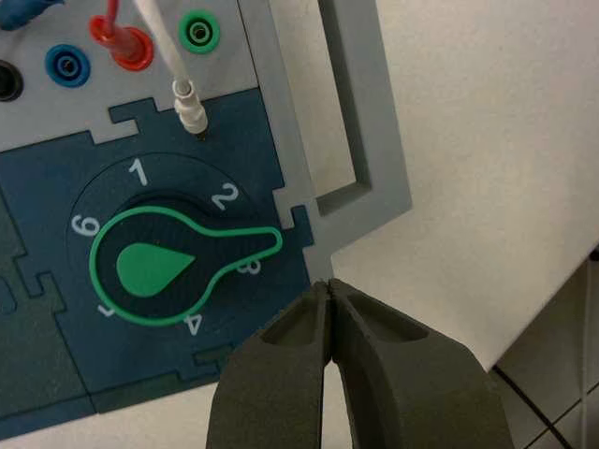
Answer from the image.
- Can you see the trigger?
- No
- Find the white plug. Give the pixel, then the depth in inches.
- column 188, row 108, 4.7 inches
